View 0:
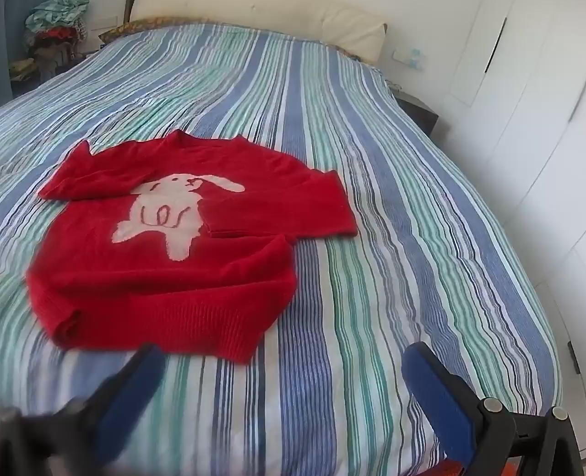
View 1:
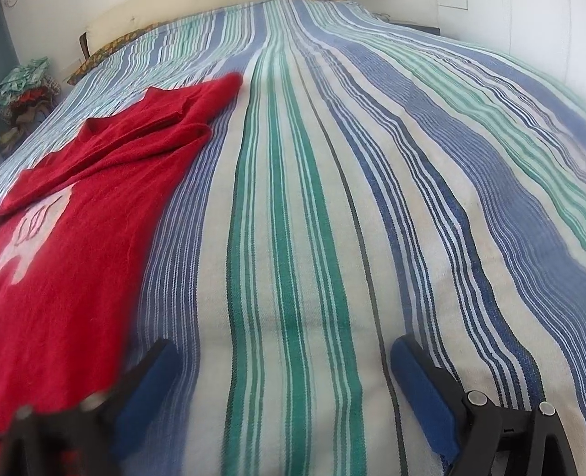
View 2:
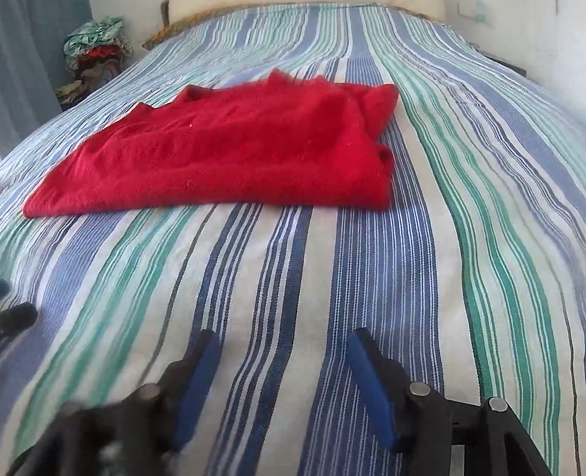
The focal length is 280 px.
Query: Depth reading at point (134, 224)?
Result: 172 millimetres
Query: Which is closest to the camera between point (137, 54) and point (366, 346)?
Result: Point (366, 346)
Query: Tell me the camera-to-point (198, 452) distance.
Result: 79 millimetres
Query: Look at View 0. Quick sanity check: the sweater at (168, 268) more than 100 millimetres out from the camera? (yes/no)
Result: Yes
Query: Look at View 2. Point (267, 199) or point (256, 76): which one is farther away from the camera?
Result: Point (256, 76)
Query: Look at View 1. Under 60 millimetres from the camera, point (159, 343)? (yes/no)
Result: No
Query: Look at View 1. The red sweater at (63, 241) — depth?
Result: 155 millimetres
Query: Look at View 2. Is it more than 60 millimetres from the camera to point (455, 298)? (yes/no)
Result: Yes
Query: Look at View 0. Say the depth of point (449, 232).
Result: 507 millimetres
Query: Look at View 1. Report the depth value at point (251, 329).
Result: 105 millimetres
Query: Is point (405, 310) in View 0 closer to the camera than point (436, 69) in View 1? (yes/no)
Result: No
